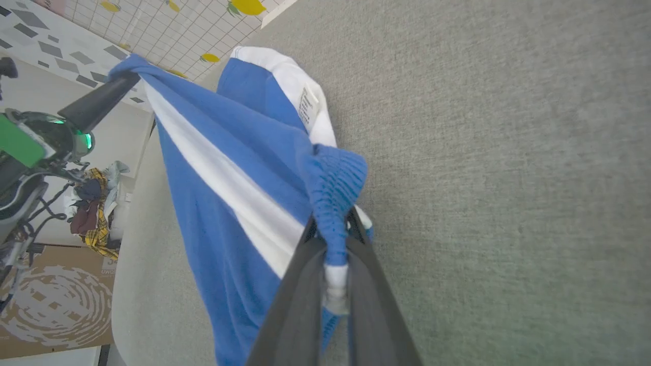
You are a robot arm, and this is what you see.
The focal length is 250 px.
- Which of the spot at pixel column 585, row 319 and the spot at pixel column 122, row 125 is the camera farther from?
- The spot at pixel column 122, row 125.
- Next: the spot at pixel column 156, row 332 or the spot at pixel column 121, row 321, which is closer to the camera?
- The spot at pixel column 156, row 332.
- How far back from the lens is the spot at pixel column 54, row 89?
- 55.2 inches.
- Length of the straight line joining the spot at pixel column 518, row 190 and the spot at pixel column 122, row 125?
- 88.7 inches.
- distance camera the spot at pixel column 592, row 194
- 3.3 inches.
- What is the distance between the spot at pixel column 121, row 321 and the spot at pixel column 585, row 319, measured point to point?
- 21.9 inches.
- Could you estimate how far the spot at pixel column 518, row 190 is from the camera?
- 3.8 inches.
